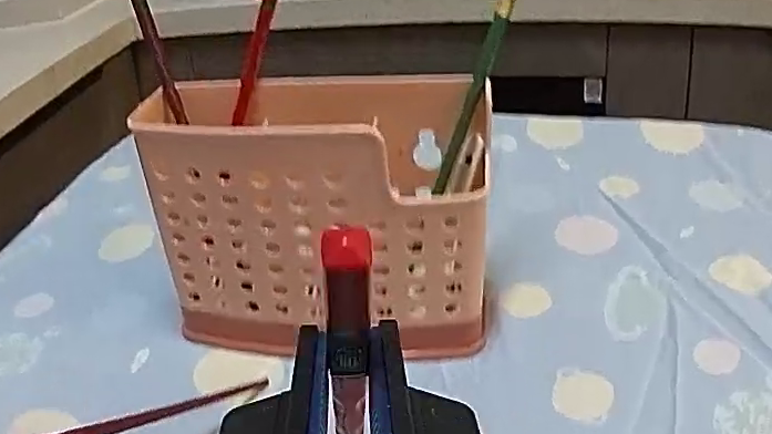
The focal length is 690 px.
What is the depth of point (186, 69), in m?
1.011
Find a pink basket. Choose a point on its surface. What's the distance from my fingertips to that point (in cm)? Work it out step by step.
Where the fingertips would meet: pixel (357, 367), depth ≈ 12.9 cm
Pink basket: pixel (245, 200), depth ≈ 35.2 cm
Ahead = object depth − fingertip depth = 35.2 − 12.9 = 22.3 cm
Right of the fingertips ≈ -5.6 cm
Down from the fingertips ≈ -2.5 cm
Straight-line distance = √(ahead² + right² + down²) = √(22.3² + (-5.6)² + (-2.5)²) = 23.1 cm
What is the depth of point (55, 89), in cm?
80.4
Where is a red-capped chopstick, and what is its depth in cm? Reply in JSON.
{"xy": [245, 96], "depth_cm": 38.4}
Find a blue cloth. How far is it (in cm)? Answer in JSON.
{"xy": [707, 341], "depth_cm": 36.3}
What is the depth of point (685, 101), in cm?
88.2
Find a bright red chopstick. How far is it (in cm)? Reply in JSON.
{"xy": [146, 415], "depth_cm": 35.8}
